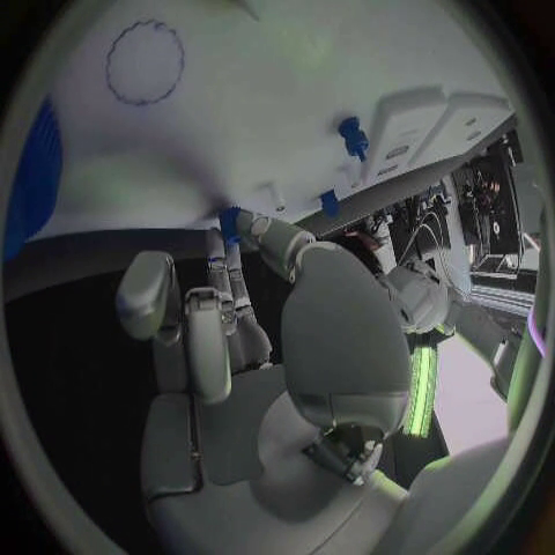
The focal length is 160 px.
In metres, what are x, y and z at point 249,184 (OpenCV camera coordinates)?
(-0.017, -0.054, 0.106)

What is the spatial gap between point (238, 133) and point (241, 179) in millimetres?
37

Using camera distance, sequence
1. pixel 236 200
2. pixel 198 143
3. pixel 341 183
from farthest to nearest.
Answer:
pixel 341 183
pixel 236 200
pixel 198 143

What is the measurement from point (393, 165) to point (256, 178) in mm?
158

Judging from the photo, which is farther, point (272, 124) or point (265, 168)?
point (265, 168)

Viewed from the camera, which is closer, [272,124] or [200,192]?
[272,124]

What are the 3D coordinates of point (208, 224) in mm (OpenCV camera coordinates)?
(-61, -40, 140)

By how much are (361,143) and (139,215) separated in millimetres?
142

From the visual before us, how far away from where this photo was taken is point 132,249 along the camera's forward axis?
11.1 cm

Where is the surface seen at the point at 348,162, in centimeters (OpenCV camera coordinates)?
(6.9, -8.3, 11.8)

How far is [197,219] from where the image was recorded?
11.9cm

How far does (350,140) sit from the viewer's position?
0.074 meters

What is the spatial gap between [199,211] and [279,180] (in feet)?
0.216

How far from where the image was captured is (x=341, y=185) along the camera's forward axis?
0.167 m

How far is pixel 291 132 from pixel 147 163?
0.237 ft

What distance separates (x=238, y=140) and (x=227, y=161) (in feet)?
0.045

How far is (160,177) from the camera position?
0.197ft

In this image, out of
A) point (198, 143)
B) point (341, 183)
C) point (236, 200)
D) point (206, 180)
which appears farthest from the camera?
point (341, 183)

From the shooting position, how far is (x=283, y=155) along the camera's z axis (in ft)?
0.289

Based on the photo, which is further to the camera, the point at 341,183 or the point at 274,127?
the point at 341,183

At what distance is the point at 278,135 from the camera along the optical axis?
0.070m

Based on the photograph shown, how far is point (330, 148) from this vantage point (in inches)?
3.67

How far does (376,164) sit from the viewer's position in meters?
0.121
